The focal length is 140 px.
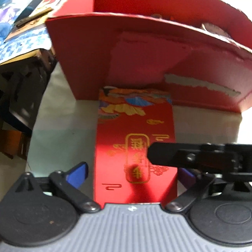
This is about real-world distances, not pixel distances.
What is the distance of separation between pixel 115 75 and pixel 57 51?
65 millimetres

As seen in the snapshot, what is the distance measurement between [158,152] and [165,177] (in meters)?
0.041

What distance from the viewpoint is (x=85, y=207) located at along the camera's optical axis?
0.060 meters

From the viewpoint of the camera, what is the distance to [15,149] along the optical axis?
645 mm

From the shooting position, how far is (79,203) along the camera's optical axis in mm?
63

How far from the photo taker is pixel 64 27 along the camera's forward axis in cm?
8.3

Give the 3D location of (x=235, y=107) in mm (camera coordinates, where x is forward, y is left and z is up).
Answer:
(187, -181, 33)

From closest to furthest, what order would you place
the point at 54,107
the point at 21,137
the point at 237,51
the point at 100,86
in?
the point at 237,51 < the point at 100,86 < the point at 54,107 < the point at 21,137

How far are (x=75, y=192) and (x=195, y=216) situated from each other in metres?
0.064

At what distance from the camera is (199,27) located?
22.2 centimetres

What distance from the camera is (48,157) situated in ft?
0.541

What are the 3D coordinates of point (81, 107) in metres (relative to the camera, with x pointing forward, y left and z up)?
(0.190, 0.060, 0.026)

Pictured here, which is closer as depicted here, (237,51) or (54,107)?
(237,51)

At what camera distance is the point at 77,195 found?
0.228ft

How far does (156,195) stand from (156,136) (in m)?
0.057

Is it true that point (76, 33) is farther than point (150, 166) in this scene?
No

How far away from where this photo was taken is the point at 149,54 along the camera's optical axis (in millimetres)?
112
